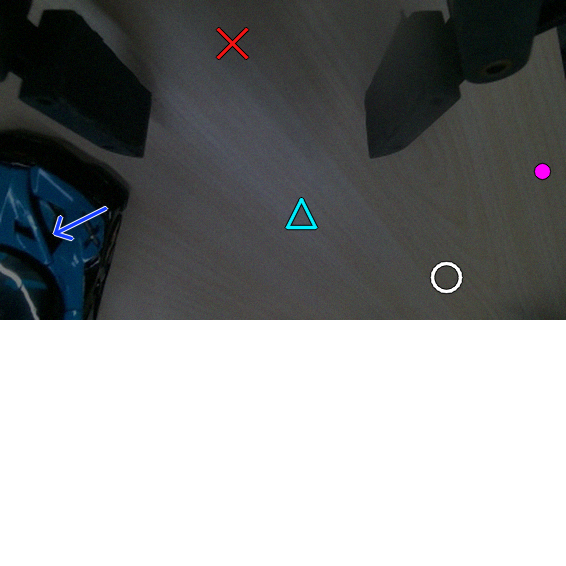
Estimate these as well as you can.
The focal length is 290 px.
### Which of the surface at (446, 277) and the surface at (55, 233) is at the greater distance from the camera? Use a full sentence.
Measured from the camera, the farther of the surface at (446, 277) and the surface at (55, 233) is the surface at (446, 277).

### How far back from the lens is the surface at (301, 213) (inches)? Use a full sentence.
The surface at (301, 213) is at a depth of 5.8 inches.

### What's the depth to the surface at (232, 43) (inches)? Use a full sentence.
Seen from the camera, the surface at (232, 43) lies at a depth of 4.1 inches.

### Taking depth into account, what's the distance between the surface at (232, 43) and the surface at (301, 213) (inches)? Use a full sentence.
From the surface at (232, 43) to the surface at (301, 213) it is 3.4 inches.

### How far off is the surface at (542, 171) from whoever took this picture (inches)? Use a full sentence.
The estimated depth of the surface at (542, 171) from the camera is 6.5 inches.

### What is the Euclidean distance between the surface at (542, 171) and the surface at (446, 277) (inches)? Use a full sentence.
In the real scene, the surface at (542, 171) and the surface at (446, 277) are separated by 3.5 inches, point to point.

